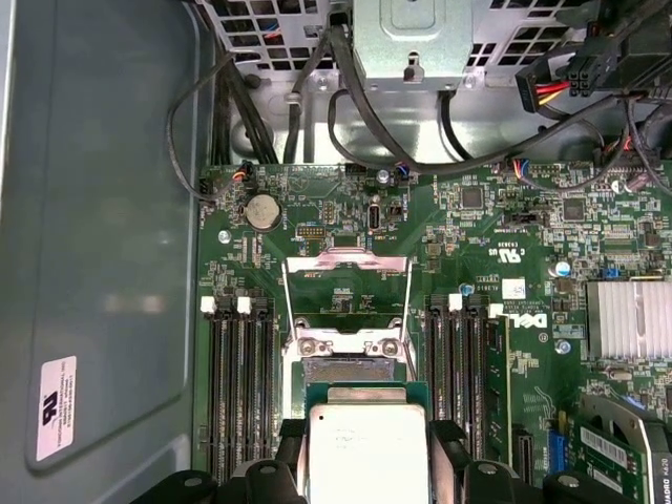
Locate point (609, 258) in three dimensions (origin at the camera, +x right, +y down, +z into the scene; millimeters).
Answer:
(157, 1, 236)

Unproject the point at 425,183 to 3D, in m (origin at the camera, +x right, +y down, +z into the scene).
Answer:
(0.053, -0.044, 0.246)

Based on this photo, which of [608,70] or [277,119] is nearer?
[608,70]

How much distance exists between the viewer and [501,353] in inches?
8.24

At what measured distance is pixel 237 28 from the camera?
22.0cm

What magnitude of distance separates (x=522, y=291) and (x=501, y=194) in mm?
57

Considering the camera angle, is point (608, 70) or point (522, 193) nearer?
point (608, 70)

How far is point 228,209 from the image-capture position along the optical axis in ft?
0.82

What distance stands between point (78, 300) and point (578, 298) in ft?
0.81

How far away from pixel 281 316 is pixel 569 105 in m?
0.22

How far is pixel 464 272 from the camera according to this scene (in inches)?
9.44

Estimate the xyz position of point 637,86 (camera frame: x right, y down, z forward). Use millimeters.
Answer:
(145, -82, 197)

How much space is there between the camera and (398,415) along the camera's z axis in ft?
0.47

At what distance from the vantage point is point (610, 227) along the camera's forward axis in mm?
237

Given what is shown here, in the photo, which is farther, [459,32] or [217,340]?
[217,340]

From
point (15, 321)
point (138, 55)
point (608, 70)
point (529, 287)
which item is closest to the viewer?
point (15, 321)

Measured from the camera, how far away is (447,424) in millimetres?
140

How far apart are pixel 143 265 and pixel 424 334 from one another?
15.2 centimetres

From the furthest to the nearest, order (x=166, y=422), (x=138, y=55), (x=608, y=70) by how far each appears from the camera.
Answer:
(x=166, y=422) → (x=138, y=55) → (x=608, y=70)

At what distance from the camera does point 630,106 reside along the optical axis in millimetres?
225

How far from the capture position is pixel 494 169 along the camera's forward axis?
0.24m

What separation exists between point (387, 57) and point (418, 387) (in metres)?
0.13
